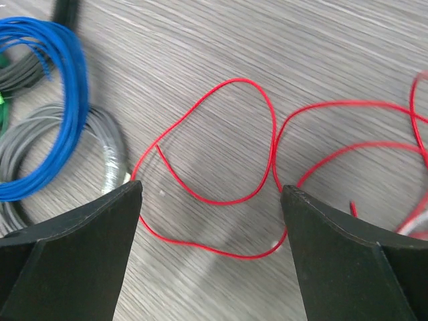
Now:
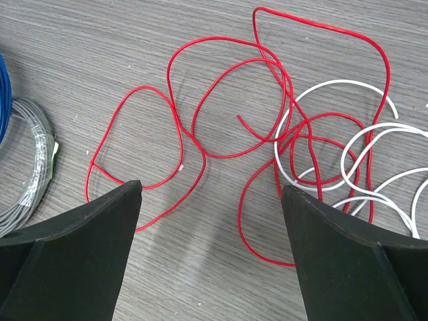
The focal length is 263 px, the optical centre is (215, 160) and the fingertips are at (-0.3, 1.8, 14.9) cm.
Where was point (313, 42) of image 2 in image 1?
out of view
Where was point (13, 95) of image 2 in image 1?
[88, 102]
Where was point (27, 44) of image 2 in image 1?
[112, 42]
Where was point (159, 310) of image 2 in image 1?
out of view
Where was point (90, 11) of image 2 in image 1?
[194, 16]
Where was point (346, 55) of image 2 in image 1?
out of view
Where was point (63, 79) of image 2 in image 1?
[148, 96]
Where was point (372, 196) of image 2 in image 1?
out of view
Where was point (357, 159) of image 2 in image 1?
out of view
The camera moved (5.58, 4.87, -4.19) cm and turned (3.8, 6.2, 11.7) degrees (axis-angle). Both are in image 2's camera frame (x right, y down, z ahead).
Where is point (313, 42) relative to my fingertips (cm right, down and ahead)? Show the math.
In image 1: out of view, so can't triangulate
Estimated depth ≈ 18.9 cm
Right of the camera ≈ 7.2 cm
Down from the camera ≈ -8.6 cm
From the fingertips = (right, down, depth) − fingertips = (7.2, -8.6, 18.9) − (-0.3, 1.8, 14.9) = (7.5, -10.4, 4.0) cm
Between the fingers? no
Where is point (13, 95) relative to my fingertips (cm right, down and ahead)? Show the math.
In image 1: (88, 102)
Lens distortion: small
Without the rotation = (88, 102) rotated by (-3.8, -6.2, -11.7) degrees = (44, 148)
Disparity in y = 148 − 95 = 53 px
Pixels from centre = 148 − 160 = -12 px
Depth = (focal length × move down − pixels from centre × move ahead) / disparity = (263 × 4.87 − (-12) × (-4.19)) / 53 = (1280.81 − 50.28) / 53 = 1230.53 / 53 = 23.2 cm
Right of the camera ≈ -18.1 cm
Down from the camera ≈ -5.8 cm
From the fingertips = (right, down, depth) − fingertips = (-18.1, -5.8, 23.2) − (-0.3, 1.8, 14.9) = (-17.8, -7.6, 8.3) cm
Between the fingers? no
